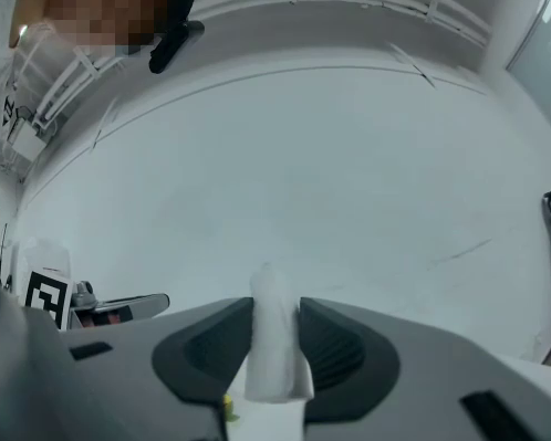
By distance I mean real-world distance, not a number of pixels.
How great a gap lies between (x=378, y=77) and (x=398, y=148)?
44.6cm

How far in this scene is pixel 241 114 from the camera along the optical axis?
0.534 m

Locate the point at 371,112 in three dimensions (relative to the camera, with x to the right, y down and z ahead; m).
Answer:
(0.345, -0.390, 0.490)

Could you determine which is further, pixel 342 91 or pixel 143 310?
pixel 342 91

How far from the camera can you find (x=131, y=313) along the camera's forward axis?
0.141 meters

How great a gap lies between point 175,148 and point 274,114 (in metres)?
0.375

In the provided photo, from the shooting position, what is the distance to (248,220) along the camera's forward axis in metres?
0.421

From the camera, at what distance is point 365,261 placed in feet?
1.196

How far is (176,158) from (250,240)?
1.300 ft

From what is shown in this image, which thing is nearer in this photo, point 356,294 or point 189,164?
point 356,294

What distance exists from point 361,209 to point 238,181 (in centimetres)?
33.8

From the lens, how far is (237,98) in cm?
56.6

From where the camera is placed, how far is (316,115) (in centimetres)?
50.1

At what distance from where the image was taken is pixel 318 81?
0.560m

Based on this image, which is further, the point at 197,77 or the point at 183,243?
the point at 197,77

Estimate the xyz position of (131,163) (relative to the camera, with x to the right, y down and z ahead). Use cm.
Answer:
(-58.8, -23.2, 53.6)

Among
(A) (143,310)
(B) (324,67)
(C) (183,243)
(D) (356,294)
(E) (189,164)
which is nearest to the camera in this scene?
(A) (143,310)

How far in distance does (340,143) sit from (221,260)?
0.473 m

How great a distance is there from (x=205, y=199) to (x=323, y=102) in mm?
530

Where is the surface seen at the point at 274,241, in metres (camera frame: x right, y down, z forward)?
(-0.001, 0.051, 0.400)

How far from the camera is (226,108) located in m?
0.553

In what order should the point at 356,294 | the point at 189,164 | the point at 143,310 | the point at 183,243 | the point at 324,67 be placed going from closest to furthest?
the point at 143,310 < the point at 356,294 < the point at 183,243 < the point at 189,164 < the point at 324,67

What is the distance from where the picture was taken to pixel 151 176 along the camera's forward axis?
1.641 feet
